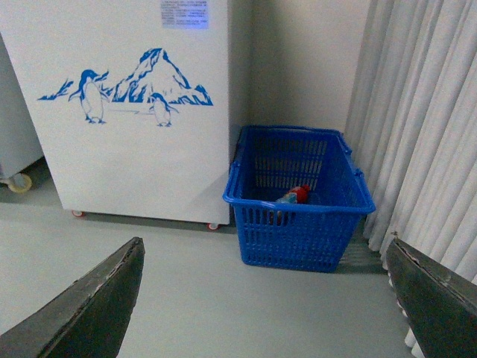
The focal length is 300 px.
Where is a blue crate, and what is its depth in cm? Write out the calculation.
Pixel: (299, 231)
Edges: (225, 191), (374, 205)
Size in pixels = √((374 − 225)² + (205 − 191)²) = 150 px
Real size ≈ 33.8 cm
Distance from the camera = focal length × real size ÷ size in pixels = 300 × 33.8 ÷ 150 = 67.6 cm
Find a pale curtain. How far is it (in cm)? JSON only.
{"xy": [424, 111], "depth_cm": 60.5}
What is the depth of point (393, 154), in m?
0.746
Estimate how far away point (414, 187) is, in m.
0.652
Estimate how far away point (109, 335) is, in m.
0.080
